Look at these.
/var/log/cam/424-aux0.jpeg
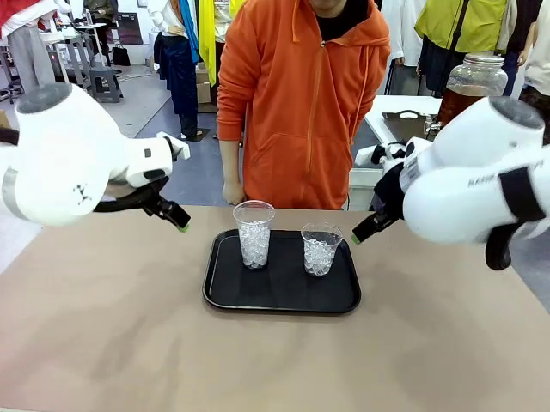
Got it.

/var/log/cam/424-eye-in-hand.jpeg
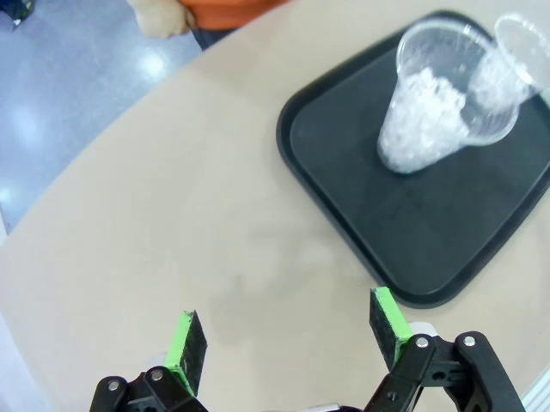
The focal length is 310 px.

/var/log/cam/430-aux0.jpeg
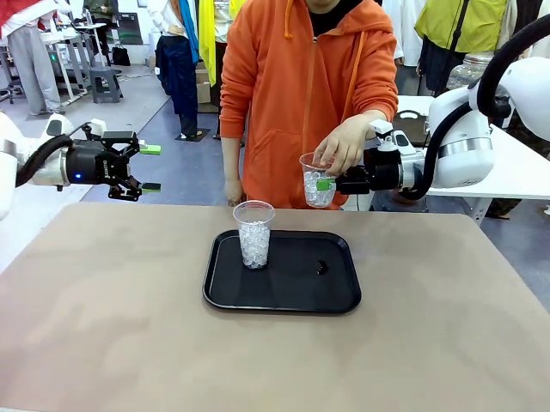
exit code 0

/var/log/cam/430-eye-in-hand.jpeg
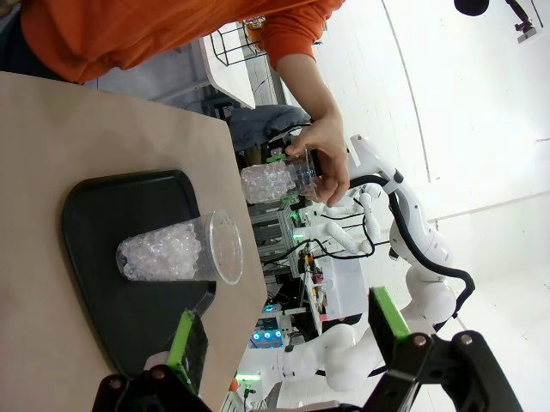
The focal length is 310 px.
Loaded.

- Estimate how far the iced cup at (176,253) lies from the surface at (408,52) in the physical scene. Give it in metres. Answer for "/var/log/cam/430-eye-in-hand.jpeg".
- Looks like 4.200 m.
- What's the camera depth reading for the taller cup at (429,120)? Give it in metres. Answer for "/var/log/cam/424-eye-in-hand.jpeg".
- That's 0.168 m.
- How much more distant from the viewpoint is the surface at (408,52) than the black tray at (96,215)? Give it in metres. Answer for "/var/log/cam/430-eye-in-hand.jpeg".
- 3.073 m behind.
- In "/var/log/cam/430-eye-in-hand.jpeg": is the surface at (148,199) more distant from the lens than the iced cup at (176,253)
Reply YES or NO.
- YES
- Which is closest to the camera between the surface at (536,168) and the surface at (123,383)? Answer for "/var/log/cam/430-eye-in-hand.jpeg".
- It looks like the surface at (123,383) is nearer.
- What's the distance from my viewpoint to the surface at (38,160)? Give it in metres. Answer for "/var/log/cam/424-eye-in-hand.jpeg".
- Depth: 1.333 m.
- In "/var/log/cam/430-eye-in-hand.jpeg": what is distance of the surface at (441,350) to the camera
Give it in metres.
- The depth is 0.099 m.
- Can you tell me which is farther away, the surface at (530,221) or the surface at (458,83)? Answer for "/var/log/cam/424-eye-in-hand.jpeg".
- The surface at (530,221) is the more distant one.
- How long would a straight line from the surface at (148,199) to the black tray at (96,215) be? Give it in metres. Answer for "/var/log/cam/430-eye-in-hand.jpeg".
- roughly 0.124 m
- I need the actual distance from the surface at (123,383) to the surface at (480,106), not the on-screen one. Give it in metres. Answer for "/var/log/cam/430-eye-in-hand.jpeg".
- Close to 4.527 m.
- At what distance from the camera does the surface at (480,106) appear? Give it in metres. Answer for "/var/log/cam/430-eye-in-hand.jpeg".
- About 3.361 m.
